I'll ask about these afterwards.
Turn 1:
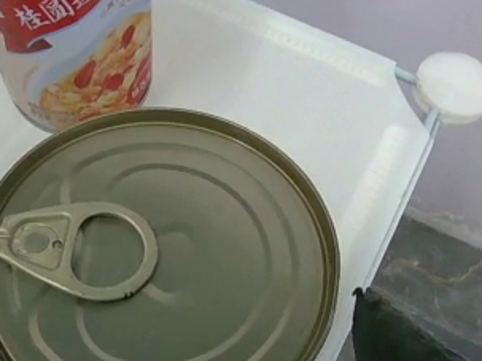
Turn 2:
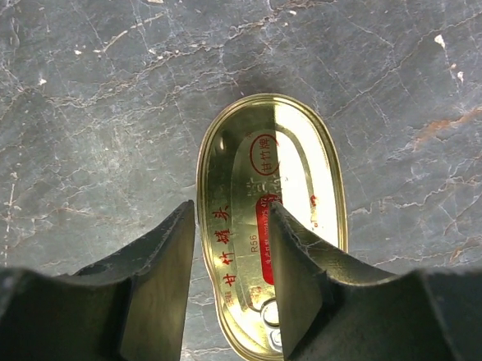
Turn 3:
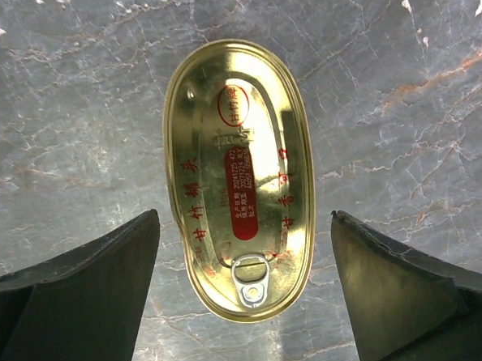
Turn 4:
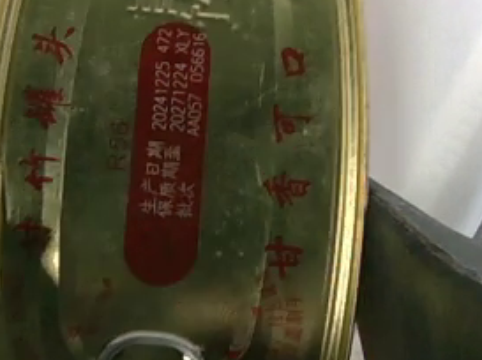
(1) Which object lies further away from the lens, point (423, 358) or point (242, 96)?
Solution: point (242, 96)
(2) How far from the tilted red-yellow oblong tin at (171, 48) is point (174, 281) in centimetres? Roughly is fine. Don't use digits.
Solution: four centimetres
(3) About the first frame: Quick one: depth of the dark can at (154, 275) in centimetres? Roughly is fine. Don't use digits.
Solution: twelve centimetres
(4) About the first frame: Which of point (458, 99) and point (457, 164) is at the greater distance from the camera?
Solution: point (457, 164)
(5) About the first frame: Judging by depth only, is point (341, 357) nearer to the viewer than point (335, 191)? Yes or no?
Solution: no
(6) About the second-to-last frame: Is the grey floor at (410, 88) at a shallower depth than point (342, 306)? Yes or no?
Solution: yes
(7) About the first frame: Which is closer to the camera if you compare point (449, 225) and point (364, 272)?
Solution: point (364, 272)
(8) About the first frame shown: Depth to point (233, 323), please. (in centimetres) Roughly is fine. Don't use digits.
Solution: twelve centimetres
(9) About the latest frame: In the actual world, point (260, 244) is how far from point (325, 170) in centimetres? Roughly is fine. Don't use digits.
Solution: two centimetres
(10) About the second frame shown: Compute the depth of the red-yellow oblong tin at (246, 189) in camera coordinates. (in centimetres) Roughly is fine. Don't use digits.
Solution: sixteen centimetres
